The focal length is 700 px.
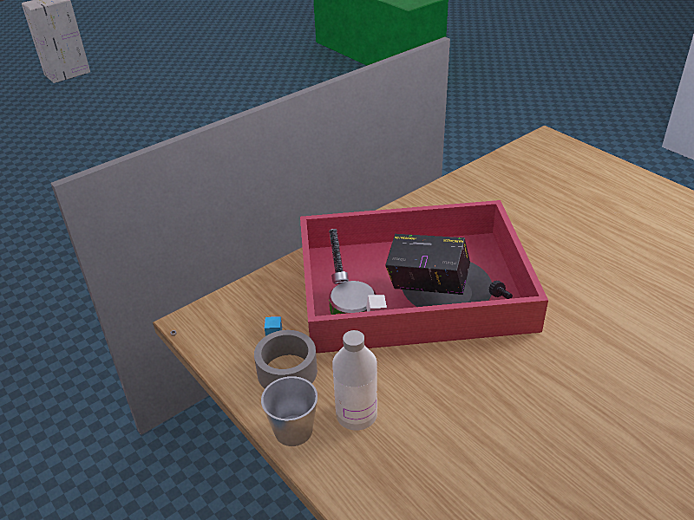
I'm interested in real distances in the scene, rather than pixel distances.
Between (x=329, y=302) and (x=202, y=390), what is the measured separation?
2.850 feet

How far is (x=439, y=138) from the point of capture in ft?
6.921

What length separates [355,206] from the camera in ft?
6.603

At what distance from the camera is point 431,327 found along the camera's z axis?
117.4 centimetres

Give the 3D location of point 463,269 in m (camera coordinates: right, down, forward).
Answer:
(0.203, 0.016, 1.219)

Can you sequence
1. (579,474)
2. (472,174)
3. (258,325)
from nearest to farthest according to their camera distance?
(579,474) < (258,325) < (472,174)

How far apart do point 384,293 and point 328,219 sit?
0.191 m

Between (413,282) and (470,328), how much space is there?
13.2cm

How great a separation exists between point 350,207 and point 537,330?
901 millimetres

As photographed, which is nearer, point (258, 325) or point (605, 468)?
point (605, 468)

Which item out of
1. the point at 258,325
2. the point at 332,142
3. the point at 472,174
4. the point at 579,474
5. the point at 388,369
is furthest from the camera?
the point at 332,142

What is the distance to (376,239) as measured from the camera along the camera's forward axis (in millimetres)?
1412

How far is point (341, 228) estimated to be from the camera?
138.6 centimetres

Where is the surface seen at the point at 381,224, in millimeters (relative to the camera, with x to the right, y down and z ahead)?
(68, -70, 1390)

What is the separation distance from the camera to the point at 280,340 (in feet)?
3.810

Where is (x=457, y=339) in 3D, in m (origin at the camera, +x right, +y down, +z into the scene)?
(0.190, 0.136, 1.199)

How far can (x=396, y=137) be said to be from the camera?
198.5cm

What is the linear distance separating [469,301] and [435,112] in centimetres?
92.8

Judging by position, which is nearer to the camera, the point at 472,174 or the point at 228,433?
the point at 472,174

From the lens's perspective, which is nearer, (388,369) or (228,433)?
(388,369)

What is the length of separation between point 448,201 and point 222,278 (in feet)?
2.093

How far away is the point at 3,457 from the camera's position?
1.856 metres

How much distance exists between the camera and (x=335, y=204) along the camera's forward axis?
195.3 cm
